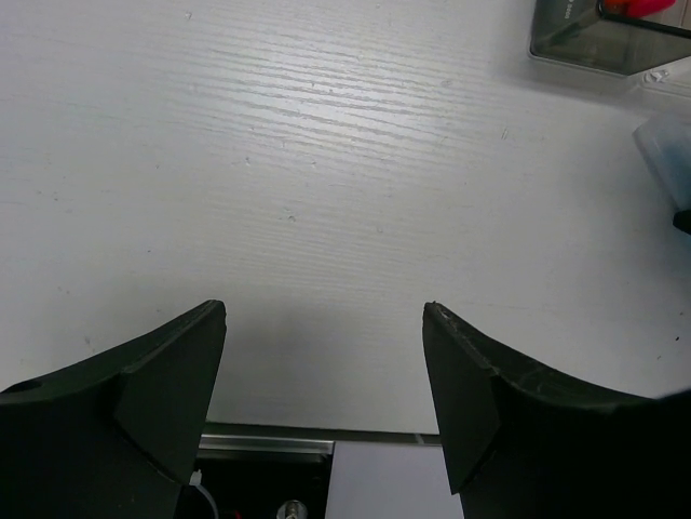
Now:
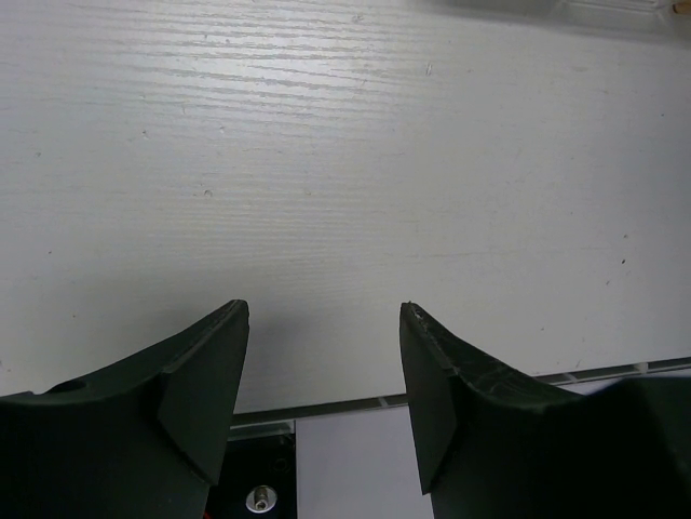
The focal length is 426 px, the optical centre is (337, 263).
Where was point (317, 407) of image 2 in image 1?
[357, 433]
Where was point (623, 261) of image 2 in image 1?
[677, 338]
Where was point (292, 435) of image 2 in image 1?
[329, 455]
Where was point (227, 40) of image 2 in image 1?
[330, 90]
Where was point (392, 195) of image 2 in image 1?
[456, 242]
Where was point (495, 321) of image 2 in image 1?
hidden
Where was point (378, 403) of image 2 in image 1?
[415, 440]
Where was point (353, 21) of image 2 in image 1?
[442, 85]
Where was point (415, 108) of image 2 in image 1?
[487, 167]
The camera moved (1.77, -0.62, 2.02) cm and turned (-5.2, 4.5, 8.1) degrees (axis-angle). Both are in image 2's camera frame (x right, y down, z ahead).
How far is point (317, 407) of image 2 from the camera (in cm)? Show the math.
In image 1: (357, 433)
Lens distortion: small
With the camera's turn undone = (357, 433) rotated by (5.2, -4.5, -8.1) degrees = (344, 387)
Disparity in x = 344 - 317 = 27 px
Pixels from centre = 344 - 337 = 7 px
Depth = (focal length × move right - pixels from centre × move ahead) / disparity = (426 × 1.77 - 7 × 2.02) / 27 = (754.02 - 14.14) / 27 = 739.88 / 27 = 27.4 cm
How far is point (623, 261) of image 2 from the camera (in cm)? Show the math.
In image 1: (677, 338)
Lens distortion: small
With the camera's turn undone = (677, 338) rotated by (5.2, -4.5, -8.1) degrees = (627, 253)
Disparity in y = 253 - 261 = -8 px, too small to triangulate
Depth by eye ≈ 30.3 cm
